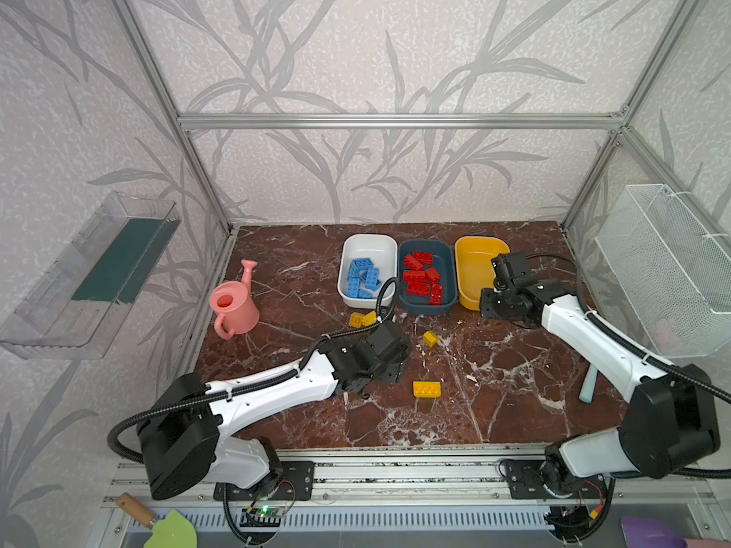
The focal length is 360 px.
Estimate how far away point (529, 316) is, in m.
0.628
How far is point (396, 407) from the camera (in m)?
0.847
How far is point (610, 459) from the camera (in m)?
0.538
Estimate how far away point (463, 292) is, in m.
0.980
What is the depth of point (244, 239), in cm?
119.9
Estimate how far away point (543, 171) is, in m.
1.118
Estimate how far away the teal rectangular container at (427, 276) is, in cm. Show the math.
Opposite edges: (427, 239), (427, 314)
Real size ~ 22.9 cm
Size in pixels = 314 - 239 = 75 px
Depth = focal length * real size / size in pixels = 360 * 22.9 / 75 = 109.9 cm
